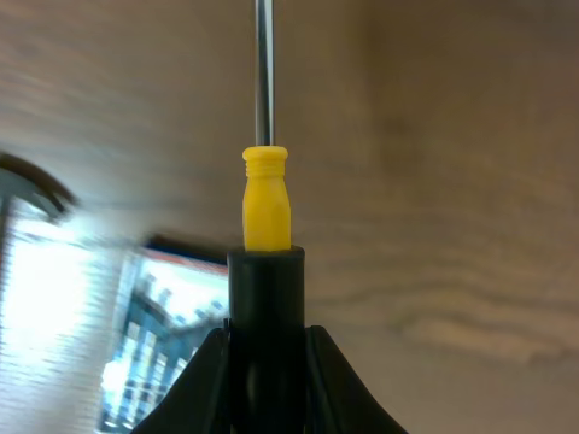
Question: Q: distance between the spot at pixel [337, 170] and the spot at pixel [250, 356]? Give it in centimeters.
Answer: 15.1cm.

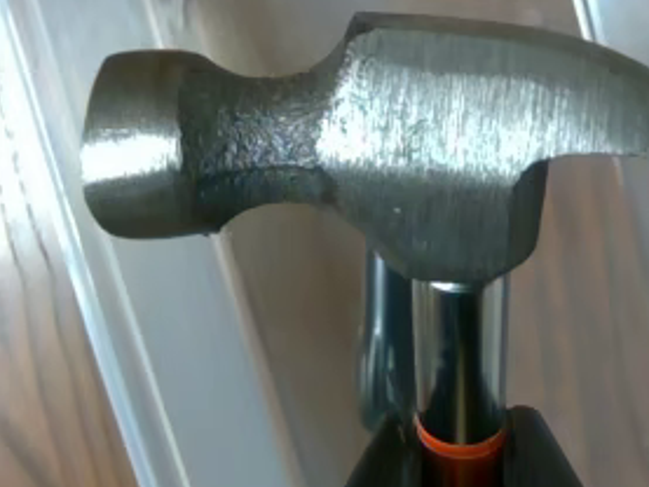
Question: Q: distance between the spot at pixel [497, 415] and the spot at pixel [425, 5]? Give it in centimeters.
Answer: 23.3cm.

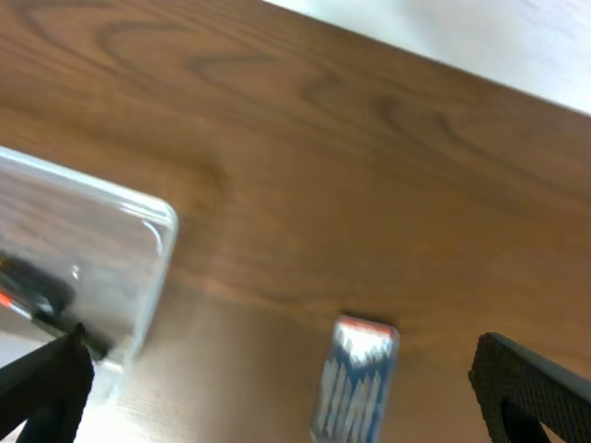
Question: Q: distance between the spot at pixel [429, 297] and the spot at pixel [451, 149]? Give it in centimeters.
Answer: 18.1cm.

